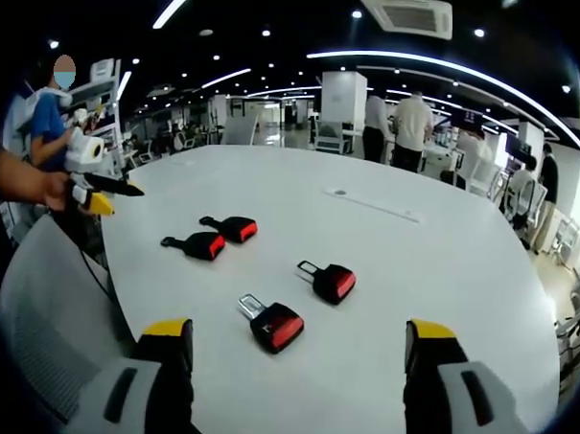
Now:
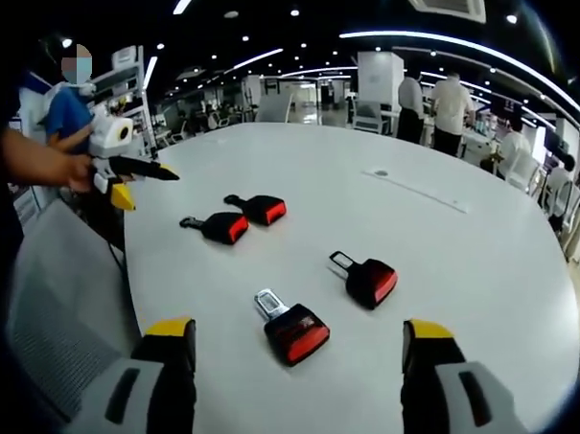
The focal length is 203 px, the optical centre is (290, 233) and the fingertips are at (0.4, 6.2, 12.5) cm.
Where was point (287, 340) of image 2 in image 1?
[270, 332]
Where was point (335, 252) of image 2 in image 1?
[301, 261]
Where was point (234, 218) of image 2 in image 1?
[212, 237]
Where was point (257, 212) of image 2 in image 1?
[232, 231]
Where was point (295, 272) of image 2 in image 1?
[269, 279]
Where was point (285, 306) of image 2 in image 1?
[264, 305]
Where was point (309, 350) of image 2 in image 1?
[289, 338]
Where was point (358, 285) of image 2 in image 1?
[322, 286]
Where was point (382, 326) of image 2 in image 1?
[347, 318]
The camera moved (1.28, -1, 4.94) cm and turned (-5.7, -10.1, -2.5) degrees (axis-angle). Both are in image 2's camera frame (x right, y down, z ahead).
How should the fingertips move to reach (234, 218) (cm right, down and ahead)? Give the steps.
In image 1: (212, 237)
Lens distortion: too large to triangulate
Estimated depth ≈ 31.1 cm
Right of the camera ≈ -8.9 cm
Down from the camera ≈ -2.3 cm
Offset = (right, down, depth) - fingertips = (-8.9, -2.3, 31.1) - (0.4, 6.2, 12.5) = (-9.3, -8.5, 18.6) cm
Would closing now pinch that exact spot? no
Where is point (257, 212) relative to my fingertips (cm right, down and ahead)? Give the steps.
In image 1: (232, 231)
Lens distortion: too large to triangulate
Estimated depth ≈ 33.5 cm
Right of the camera ≈ -5.6 cm
Down from the camera ≈ -3.6 cm
Offset = (right, down, depth) - fingertips = (-5.6, -3.6, 33.5) - (0.4, 6.2, 12.5) = (-6.0, -9.8, 21.0) cm
Would closing now pinch that exact spot? no
